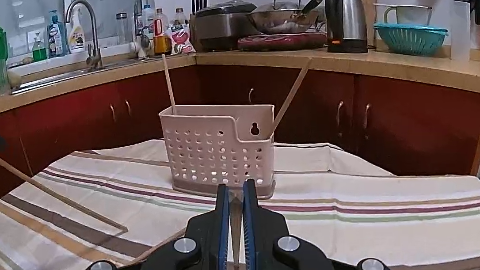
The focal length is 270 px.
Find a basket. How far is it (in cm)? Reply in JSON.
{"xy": [220, 149], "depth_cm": 42.1}
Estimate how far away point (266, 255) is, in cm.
7.2
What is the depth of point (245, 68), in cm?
95.8
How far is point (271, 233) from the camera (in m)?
0.082
